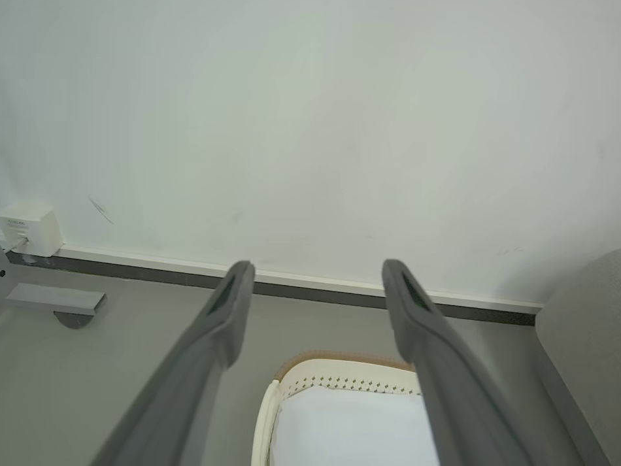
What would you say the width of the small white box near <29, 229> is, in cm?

10 centimeters or so.

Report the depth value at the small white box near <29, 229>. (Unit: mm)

That's 612 millimeters.

